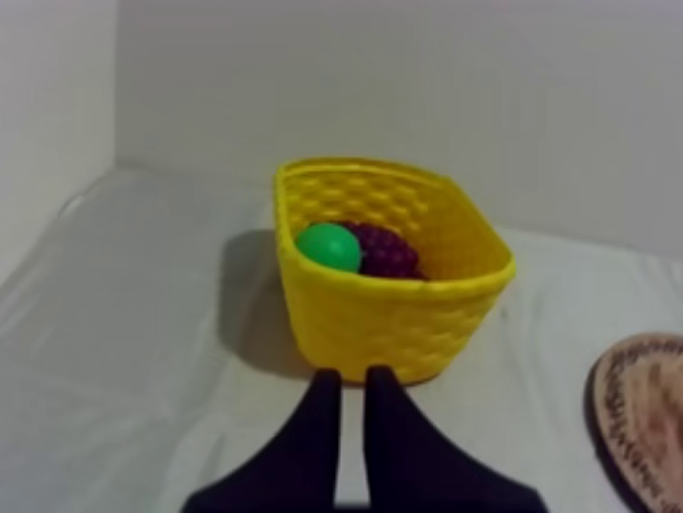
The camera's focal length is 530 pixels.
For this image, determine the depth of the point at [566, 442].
39.2 centimeters
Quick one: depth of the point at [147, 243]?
57.4 centimeters
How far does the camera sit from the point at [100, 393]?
37.4 centimeters
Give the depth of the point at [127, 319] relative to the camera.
45.6 centimeters
